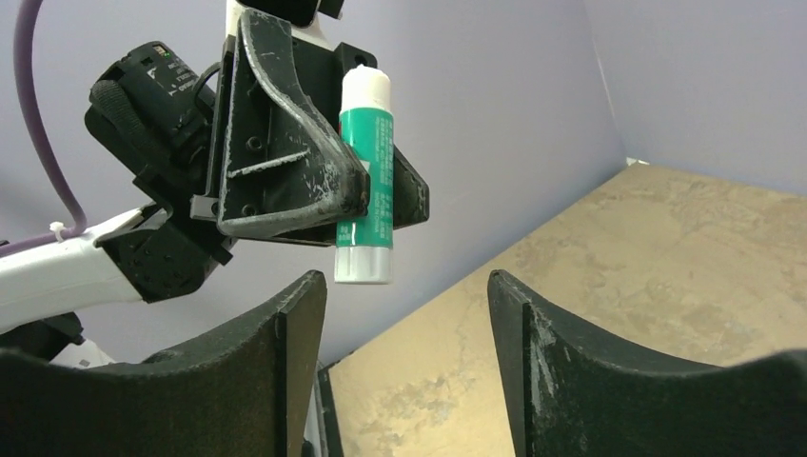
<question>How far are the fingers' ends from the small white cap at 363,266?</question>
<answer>2.5 cm</answer>
